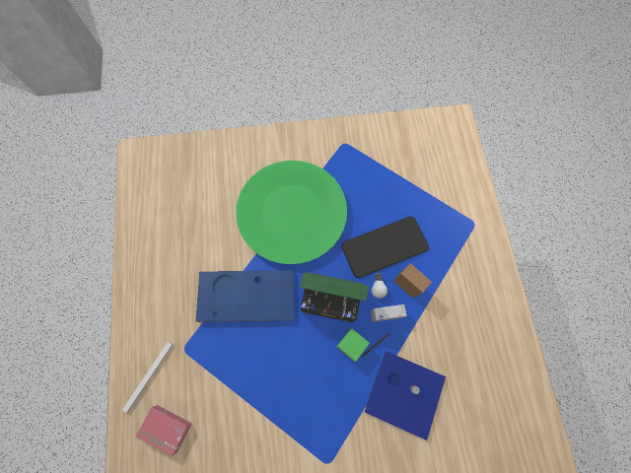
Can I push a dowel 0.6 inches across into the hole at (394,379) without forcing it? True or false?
True.

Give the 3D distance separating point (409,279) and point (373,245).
4.3 inches.

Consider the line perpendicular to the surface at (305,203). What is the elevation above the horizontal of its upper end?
90 degrees.

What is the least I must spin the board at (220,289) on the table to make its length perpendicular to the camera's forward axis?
1 degree.

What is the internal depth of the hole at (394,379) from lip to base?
0.4 inches.

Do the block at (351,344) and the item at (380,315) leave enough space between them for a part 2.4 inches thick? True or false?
False.

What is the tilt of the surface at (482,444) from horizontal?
0 degrees.

